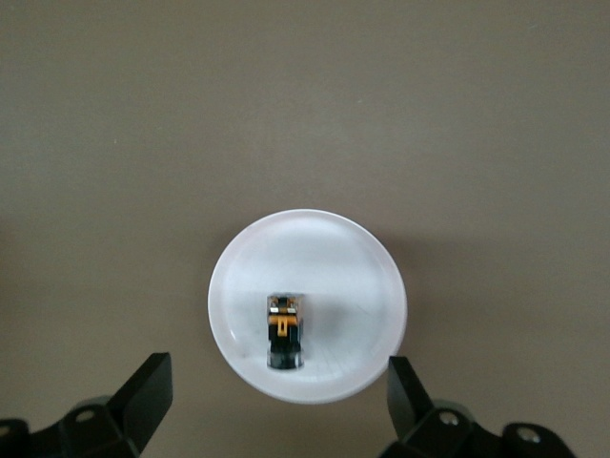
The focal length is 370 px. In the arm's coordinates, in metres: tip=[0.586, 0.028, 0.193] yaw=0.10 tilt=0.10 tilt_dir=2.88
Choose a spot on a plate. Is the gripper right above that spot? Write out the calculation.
Plate: at (316, 255)
Going straight down, the gripper lands at: (314, 276)
Offset right in the picture: about 0.003 m
Offset up in the picture: about 0.021 m
Picture right, in the arm's axes = (cos(yaw), sin(yaw)) = (cos(0.10), sin(0.10)) = (0.995, 0.100)
Picture up, in the arm's axes = (-sin(yaw), cos(yaw)) = (-0.100, 0.995)
Move = offset right * picture right + offset up * picture up = 0.003 * (0.995, 0.100) + 0.021 * (-0.100, 0.995) = (0.001, 0.021) m
Target = tip + move = (0.586, 0.028) + (0.001, 0.021) = (0.587, 0.049) m
Length of the move = sqrt(0.001^2 + 0.021^2) = 0.021 m
Lined up (within 0.02 m)? 0.021 >= 0.02, so no
